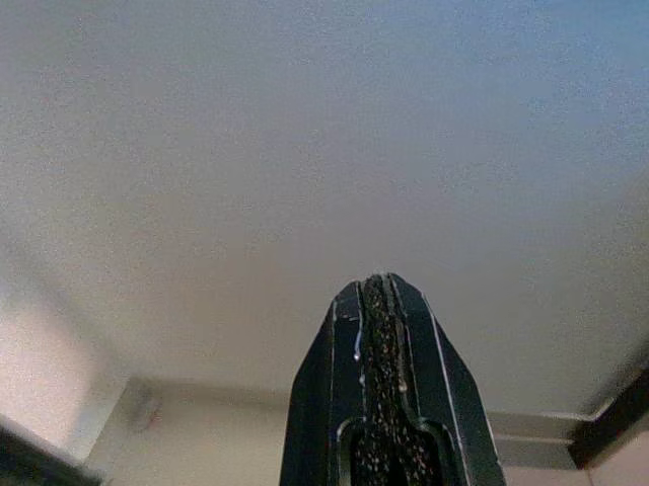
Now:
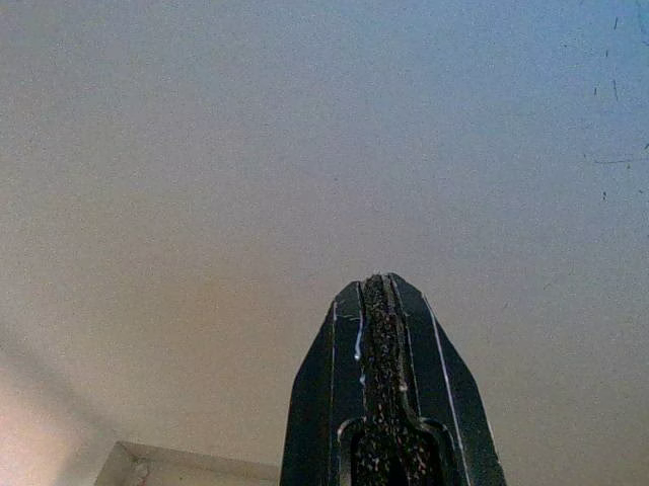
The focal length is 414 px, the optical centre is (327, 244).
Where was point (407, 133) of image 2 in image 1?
[350, 33]
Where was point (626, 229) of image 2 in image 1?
[496, 104]
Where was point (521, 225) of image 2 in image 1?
[430, 104]
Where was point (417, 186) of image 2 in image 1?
[359, 75]
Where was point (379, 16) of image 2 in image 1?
out of view
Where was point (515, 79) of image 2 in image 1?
out of view
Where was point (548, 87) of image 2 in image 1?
out of view
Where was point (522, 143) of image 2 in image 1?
[424, 39]
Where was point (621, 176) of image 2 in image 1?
[487, 62]
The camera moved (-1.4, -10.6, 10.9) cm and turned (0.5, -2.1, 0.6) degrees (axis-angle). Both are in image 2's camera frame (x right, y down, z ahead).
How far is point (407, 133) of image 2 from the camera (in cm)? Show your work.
Match in image 1: (350, 33)
Lens distortion: small
With the camera's turn undone = (350, 33) rotated by (-0.5, 2.1, -0.6) degrees = (363, 37)
Shift in y = 37 − 133 = -96 px
Pixels from centre = 37 − 244 = -207 px
Depth = (focal length × move down − pixels from centre × move ahead) / shift = (414 × (-10.6) − (-207) × 10.9) / (-96) = (-4388.4 − (-2256.3)) / (-96) = -2132.1 / (-96) = 22.2 cm
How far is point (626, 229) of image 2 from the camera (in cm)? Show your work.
Match in image 1: (496, 104)
Lens distortion: small
With the camera's turn undone = (496, 104) rotated by (-0.5, 2.1, -0.6) degrees = (512, 104)
Shift in y = 104 − 229 = -125 px
Pixels from centre = 104 − 244 = -140 px
Depth = (focal length × move down − pixels from centre × move ahead) / shift = (414 × (-10.6) − (-140) × 10.9) / (-125) = (-4388.4 − (-1526)) / (-125) = -2862.4 / (-125) = 22.9 cm
